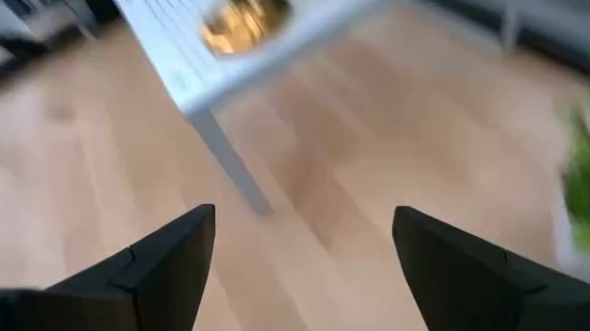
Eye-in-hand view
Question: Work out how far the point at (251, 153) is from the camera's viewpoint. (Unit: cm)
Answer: 38.6 cm

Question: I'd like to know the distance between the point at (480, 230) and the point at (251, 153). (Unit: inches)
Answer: 9.1 in

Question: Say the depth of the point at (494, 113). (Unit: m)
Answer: 0.344 m

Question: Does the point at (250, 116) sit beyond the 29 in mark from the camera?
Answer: no

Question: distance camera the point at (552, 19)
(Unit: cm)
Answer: 37.5 cm

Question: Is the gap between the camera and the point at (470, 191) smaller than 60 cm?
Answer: yes

